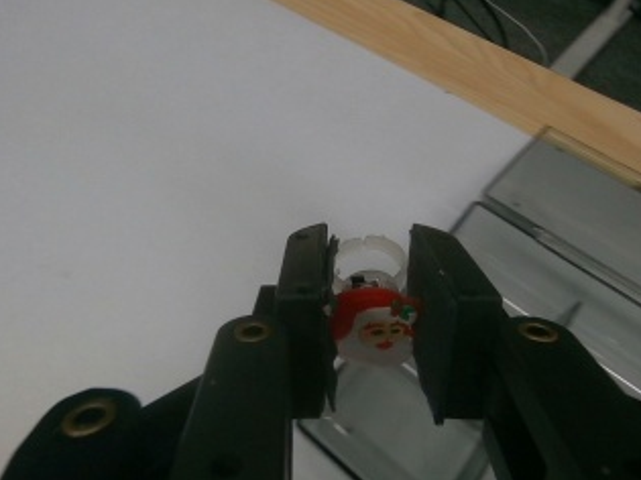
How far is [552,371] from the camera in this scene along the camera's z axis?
0.061 m

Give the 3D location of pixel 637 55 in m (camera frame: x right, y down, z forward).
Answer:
(0.893, -0.518, 1.224)

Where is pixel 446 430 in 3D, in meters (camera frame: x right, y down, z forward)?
(0.054, 0.081, 0.188)

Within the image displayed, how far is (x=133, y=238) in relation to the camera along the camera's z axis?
0.773 feet

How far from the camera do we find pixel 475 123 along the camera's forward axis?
28.1cm

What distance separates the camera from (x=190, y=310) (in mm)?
216

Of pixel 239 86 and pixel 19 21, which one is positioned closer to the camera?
pixel 239 86

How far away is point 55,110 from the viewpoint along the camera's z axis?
0.924ft

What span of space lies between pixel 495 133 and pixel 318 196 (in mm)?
122

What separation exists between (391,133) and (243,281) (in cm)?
13.2

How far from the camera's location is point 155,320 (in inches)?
8.38

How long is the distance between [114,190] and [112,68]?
4.21 inches

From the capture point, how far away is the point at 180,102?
0.943ft

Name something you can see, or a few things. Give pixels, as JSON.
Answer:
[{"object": "clear divided box", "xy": [597, 249]}, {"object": "small Santa ring", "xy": [373, 324]}]

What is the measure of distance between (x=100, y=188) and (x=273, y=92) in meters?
0.124

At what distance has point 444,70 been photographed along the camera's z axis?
0.333 metres

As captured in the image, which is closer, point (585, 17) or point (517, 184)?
point (517, 184)

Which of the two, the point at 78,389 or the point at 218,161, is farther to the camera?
the point at 218,161
